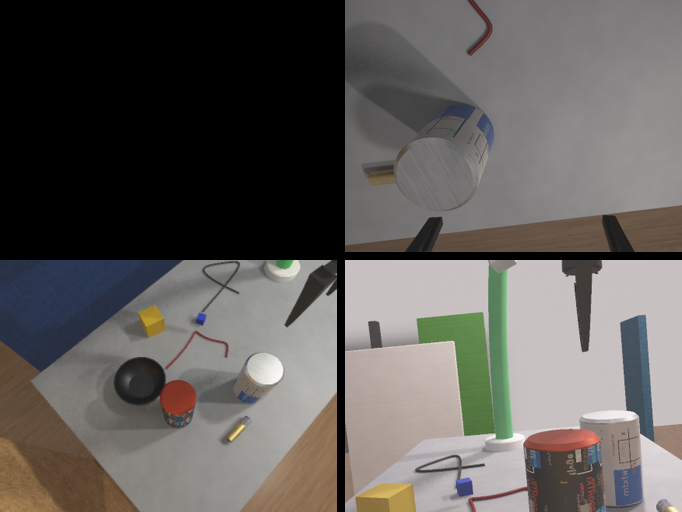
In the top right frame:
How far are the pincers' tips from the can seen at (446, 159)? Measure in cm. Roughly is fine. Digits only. 11
